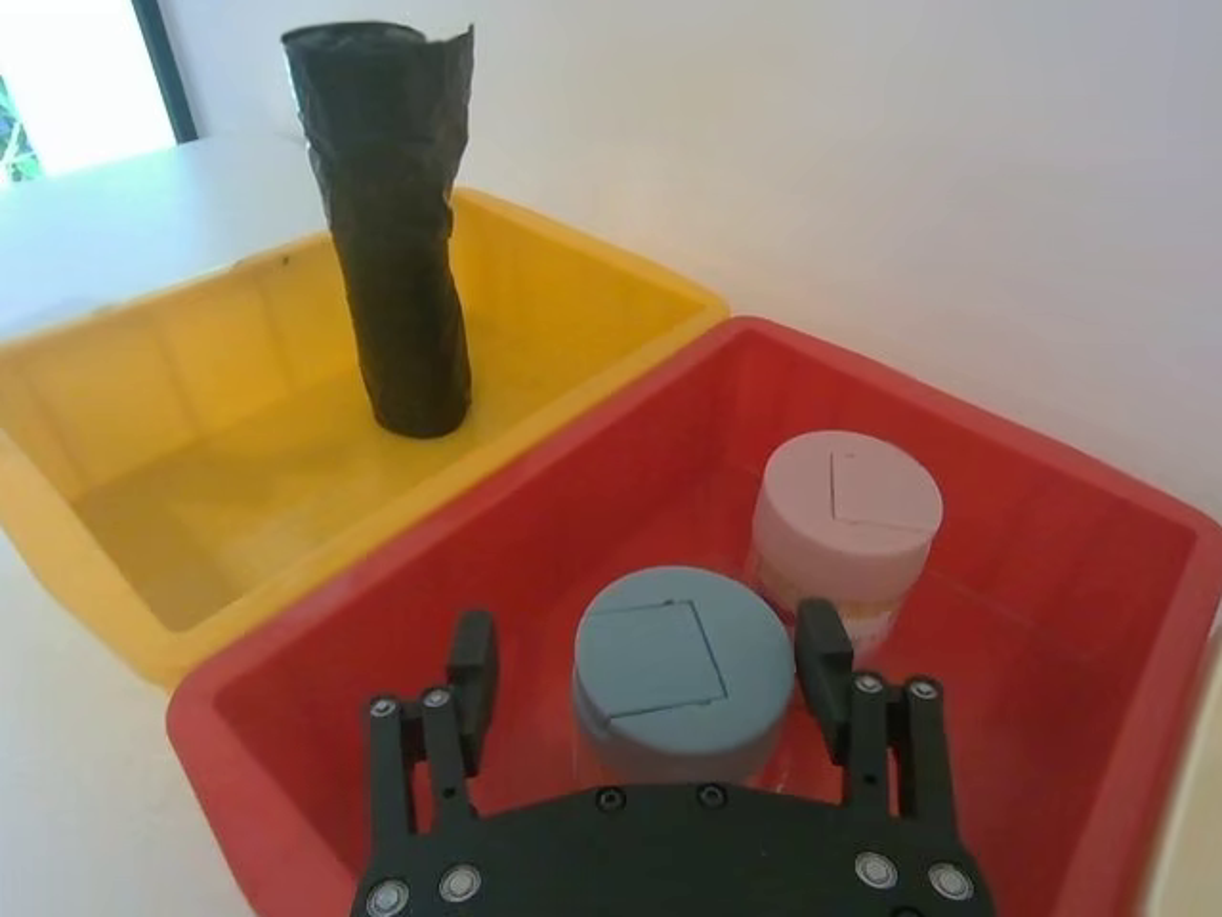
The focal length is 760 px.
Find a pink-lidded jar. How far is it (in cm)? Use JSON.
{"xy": [846, 524], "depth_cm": 20.0}
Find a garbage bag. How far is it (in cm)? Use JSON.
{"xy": [384, 94], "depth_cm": 24.2}
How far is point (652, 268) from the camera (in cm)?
33.1
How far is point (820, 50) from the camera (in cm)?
30.5
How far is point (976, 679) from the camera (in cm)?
25.7
